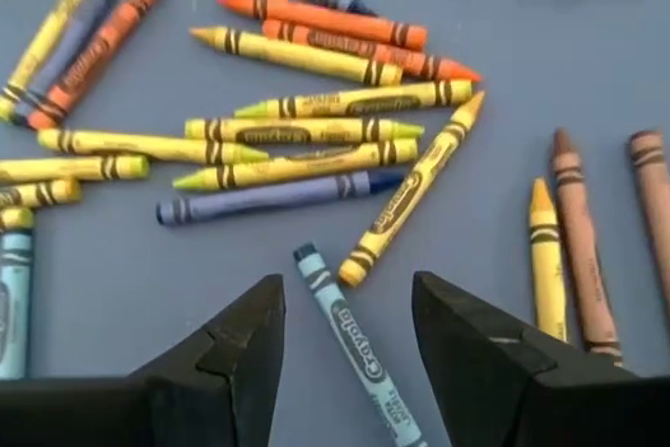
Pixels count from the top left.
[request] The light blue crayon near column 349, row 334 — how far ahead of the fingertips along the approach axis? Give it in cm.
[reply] It's 2.4 cm.
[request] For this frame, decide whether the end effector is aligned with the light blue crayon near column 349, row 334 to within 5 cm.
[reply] Yes
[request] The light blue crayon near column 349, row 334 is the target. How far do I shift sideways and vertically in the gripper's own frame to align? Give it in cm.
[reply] Shift 0.4 cm to the right and 2.8 cm down.
